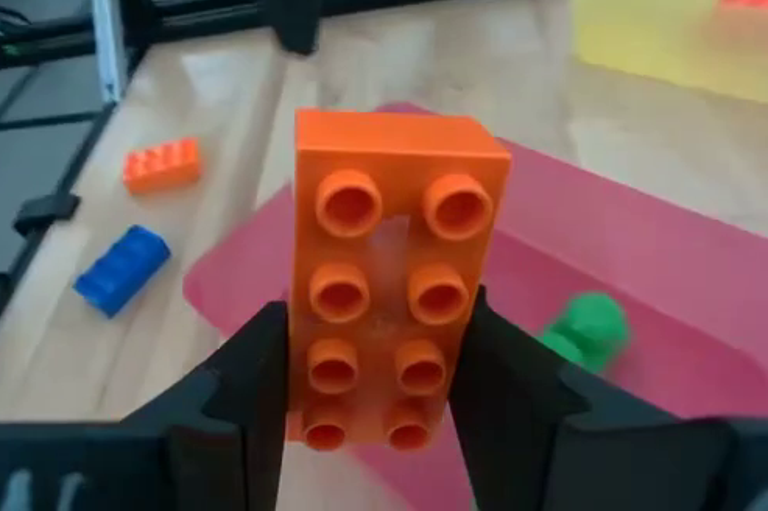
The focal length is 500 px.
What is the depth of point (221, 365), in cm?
7.4
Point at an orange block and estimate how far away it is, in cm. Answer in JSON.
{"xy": [398, 296], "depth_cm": 8.7}
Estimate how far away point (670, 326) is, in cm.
26.3
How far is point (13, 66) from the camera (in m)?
0.67
